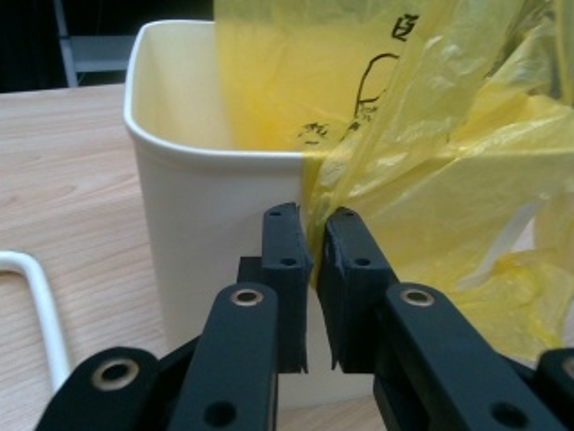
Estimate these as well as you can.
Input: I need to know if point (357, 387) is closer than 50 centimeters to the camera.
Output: Yes.
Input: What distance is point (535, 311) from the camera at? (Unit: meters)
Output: About 0.14 meters from the camera.
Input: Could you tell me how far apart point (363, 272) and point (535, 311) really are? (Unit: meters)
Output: roughly 0.10 meters
